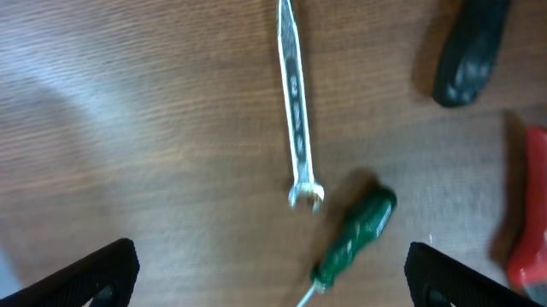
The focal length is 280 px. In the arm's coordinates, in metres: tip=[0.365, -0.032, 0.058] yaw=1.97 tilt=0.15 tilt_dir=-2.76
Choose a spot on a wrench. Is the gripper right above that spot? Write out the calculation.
Wrench: pixel (306, 188)
Where the gripper would land: (271, 180)
Error right in the picture ≈ 0.020 m
Error up in the picture ≈ -0.004 m
Picture right, in the arm's axes = (cos(yaw), sin(yaw)) = (cos(1.97), sin(1.97)) = (-0.389, 0.921)
Picture up, in the arm's axes = (-sin(yaw), cos(yaw)) = (-0.921, -0.389)
Move = error right · picture right + error up · picture up = 0.020 · (-0.389, 0.921) + (-0.004) · (-0.921, -0.389) = (-0.004, 0.020) m
Target = tip + move = (0.365, -0.032) + (-0.004, 0.020) = (0.361, -0.012) m
Distance to move = √((-0.004)² + 0.020²) = 0.02040 m
Lined up (within 0.02 m)? 0.02040 ≥ 0.02, so no
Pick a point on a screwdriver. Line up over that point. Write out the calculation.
Screwdriver: pixel (367, 218)
Where the gripper would land: (271, 180)
Error right in the picture ≈ 0.052 m
Error up in the picture ≈ -0.015 m
Picture right, in the arm's axes = (cos(yaw), sin(yaw)) = (cos(1.97), sin(1.97)) = (-0.389, 0.921)
Picture up, in the arm's axes = (-sin(yaw), cos(yaw)) = (-0.921, -0.389)
Move = error right · picture right + error up · picture up = 0.052 · (-0.389, 0.921) + (-0.015) · (-0.921, -0.389) = (-0.006, 0.054) m
Target = tip + move = (0.365, -0.032) + (-0.006, 0.054) = (0.359, 0.022) m
Distance to move = √((-0.006)² + 0.054²) = 0.054 m
Lined up to begin with (within 0.02 m)? 0.054 ≥ 0.02, so no
